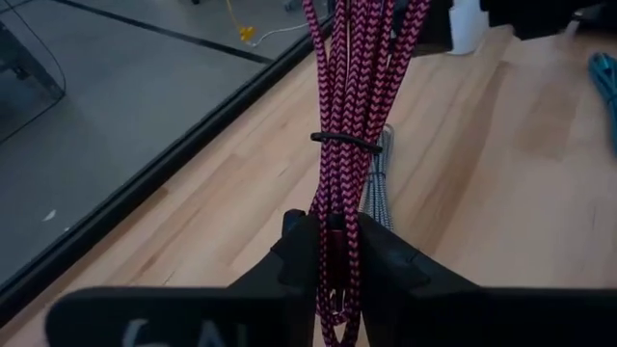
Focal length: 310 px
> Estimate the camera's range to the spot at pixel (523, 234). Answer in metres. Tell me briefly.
The spot at pixel (523, 234) sits 0.25 m from the camera.
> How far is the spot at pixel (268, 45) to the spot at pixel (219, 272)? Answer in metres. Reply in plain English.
Straight-line distance, the spot at pixel (268, 45) to the spot at pixel (219, 272): 2.15 m.
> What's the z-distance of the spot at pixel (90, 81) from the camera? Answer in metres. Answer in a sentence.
The distance from the camera to the spot at pixel (90, 81) is 2.15 m.
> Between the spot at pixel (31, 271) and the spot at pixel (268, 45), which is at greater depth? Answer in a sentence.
Of the spot at pixel (31, 271) and the spot at pixel (268, 45), the camera is farther from the spot at pixel (268, 45).
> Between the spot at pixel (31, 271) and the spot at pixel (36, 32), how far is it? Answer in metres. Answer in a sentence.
distance from the spot at pixel (36, 32) to the spot at pixel (31, 271) is roughly 3.65 m
